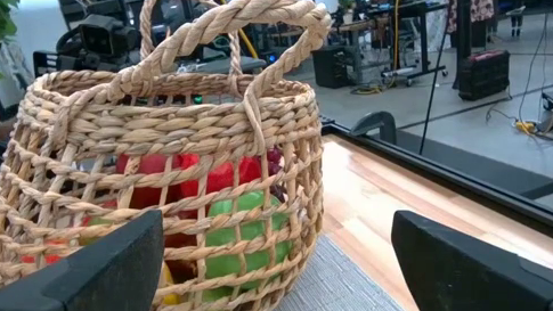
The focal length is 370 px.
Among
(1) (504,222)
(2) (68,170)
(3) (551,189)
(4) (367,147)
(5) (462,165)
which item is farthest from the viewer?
(5) (462,165)

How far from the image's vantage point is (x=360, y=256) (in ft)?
1.298

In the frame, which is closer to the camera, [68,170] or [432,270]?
[432,270]

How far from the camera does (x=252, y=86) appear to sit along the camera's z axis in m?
0.247

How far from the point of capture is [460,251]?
3.19 inches

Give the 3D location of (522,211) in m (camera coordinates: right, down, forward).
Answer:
(0.266, 0.061, 0.415)

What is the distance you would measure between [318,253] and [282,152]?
17.9cm

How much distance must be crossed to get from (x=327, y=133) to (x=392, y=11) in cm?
423.2

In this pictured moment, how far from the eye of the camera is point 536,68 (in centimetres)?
400.5

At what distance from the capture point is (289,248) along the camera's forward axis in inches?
10.89

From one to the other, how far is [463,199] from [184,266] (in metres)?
0.370

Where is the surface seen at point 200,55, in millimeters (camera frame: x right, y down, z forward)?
(-301, -392, 1426)

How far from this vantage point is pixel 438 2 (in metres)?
4.465

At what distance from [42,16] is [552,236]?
587.8cm

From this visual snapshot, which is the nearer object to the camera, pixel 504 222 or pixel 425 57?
pixel 504 222

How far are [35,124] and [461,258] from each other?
10.71 inches

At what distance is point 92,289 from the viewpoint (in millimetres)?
62

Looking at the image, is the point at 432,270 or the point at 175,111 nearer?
the point at 432,270

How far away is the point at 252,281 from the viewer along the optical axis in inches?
10.29

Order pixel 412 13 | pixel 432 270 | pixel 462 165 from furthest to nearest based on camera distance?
pixel 412 13 > pixel 462 165 > pixel 432 270

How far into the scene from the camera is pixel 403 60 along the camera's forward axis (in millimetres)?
4898

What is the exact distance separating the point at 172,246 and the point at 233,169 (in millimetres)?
66

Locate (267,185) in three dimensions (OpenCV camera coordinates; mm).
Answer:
(-7, 21, 260)
